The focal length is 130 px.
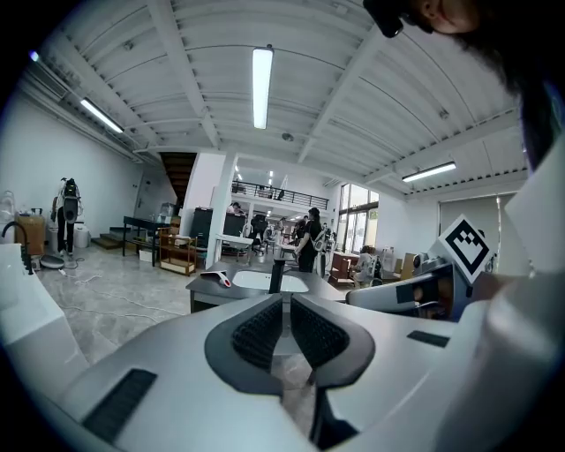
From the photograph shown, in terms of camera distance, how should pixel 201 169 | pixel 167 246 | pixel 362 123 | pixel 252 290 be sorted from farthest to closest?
pixel 201 169 → pixel 167 246 → pixel 362 123 → pixel 252 290

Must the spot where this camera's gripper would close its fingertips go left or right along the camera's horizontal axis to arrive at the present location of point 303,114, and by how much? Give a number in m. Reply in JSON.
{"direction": "right", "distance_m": 0.278}

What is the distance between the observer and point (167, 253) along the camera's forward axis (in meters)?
2.21

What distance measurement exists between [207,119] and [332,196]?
5122 mm

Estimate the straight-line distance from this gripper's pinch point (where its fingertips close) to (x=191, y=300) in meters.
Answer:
0.62

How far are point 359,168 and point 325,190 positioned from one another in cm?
258.5

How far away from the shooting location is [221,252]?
282.3 cm

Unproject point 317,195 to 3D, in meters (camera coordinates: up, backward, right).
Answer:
(1.349, -5.422, 1.362)

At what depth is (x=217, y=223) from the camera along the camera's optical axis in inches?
100.99

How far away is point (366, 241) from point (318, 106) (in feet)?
17.58

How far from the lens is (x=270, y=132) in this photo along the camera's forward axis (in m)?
2.26

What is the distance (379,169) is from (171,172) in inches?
232.42

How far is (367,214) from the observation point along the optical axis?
17.252ft

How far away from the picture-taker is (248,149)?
269.4 centimetres

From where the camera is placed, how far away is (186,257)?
2.39 m

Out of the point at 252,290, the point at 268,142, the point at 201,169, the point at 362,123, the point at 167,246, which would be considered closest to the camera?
the point at 252,290

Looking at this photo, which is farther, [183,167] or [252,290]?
[183,167]

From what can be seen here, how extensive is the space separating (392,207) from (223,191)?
538.0 cm

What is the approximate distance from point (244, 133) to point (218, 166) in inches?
79.30

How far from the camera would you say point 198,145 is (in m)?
2.48

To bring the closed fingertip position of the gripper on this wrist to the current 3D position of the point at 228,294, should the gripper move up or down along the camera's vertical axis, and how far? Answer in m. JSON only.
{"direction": "down", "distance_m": 0.238}

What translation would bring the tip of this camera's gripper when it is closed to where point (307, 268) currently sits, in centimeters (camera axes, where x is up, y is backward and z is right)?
(-70.9, -227.9, 41.3)

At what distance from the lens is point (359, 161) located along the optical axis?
2.61 meters

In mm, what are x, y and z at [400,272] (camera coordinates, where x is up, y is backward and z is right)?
(-1449, -3411, 3734)

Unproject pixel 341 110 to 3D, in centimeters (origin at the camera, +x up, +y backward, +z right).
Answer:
(169.4, -148.0, 81.4)

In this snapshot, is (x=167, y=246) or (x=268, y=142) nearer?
(x=167, y=246)
